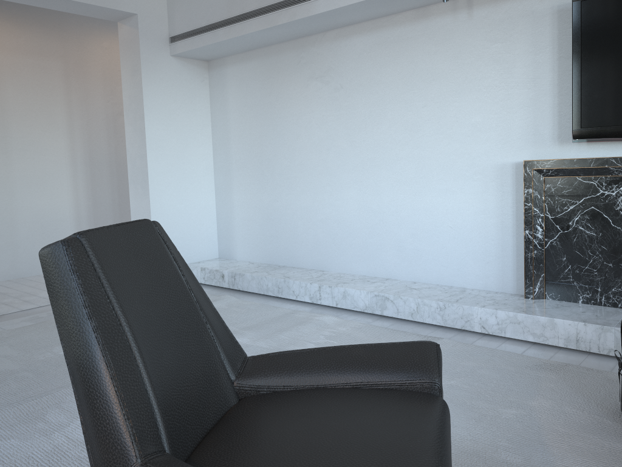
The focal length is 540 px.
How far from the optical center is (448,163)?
3312 millimetres

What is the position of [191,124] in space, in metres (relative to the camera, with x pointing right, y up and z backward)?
(-1.02, 0.74, -4.60)

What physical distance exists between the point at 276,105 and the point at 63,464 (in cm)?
303

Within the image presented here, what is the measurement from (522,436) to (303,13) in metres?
2.72

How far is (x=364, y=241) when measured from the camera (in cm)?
378

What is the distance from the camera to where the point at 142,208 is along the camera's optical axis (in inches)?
173

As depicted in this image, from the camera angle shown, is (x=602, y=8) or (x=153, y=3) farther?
(x=153, y=3)

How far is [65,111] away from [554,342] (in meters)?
4.85

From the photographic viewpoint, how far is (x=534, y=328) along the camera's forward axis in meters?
2.67

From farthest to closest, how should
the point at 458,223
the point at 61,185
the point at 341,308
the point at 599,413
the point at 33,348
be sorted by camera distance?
1. the point at 61,185
2. the point at 341,308
3. the point at 458,223
4. the point at 33,348
5. the point at 599,413

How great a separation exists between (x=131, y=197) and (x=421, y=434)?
383cm

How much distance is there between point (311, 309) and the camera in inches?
139

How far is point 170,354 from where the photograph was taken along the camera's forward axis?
3.89 ft

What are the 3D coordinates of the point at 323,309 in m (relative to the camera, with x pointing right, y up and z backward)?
(0.08, -0.64, -3.52)

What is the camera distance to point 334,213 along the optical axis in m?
3.94

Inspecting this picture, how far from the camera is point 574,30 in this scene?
268 centimetres

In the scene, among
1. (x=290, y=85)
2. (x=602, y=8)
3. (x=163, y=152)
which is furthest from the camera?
(x=163, y=152)

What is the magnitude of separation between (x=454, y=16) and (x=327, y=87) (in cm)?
103

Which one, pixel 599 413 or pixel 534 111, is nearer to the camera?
pixel 599 413

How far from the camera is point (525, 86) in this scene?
2971 millimetres

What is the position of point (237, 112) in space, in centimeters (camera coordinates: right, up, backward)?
(-62, 84, -452)

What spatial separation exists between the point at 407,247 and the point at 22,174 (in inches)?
147

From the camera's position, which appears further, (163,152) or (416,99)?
(163,152)
